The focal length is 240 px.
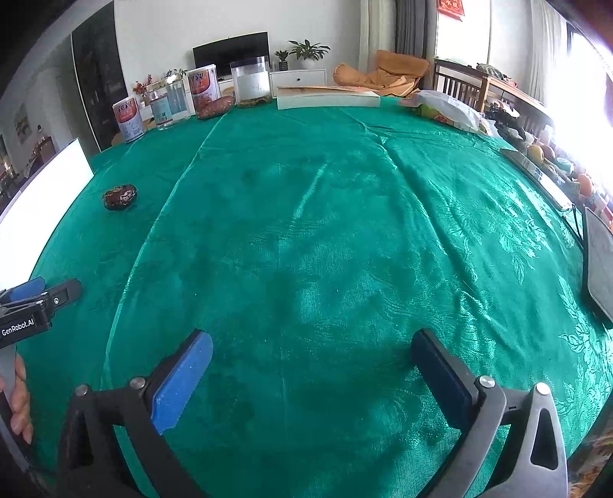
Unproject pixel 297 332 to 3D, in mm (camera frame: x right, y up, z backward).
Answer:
(-6, -36, -120)

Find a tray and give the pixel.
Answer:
[600,261]

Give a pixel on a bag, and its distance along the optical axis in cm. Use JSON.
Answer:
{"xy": [448, 109], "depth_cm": 32.0}

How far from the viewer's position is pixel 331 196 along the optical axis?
0.190 metres

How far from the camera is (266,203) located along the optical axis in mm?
188

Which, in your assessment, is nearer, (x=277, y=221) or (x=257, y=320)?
(x=257, y=320)

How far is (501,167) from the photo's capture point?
0.246 meters

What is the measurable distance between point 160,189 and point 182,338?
193 mm

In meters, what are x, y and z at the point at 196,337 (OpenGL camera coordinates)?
(-0.052, -0.034, -0.097)

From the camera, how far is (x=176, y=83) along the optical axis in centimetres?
34.9

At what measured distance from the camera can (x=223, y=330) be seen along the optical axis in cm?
12.1

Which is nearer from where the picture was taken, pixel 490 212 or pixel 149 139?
pixel 490 212

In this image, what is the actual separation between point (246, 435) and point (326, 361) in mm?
55

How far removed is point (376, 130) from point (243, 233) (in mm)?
259

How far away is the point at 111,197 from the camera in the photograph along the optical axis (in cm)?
18.8

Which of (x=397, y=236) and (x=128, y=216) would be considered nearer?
(x=397, y=236)

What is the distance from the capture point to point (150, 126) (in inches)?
17.52

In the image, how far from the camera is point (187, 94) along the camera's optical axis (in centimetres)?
40.0

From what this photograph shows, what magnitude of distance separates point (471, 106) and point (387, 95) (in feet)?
2.362
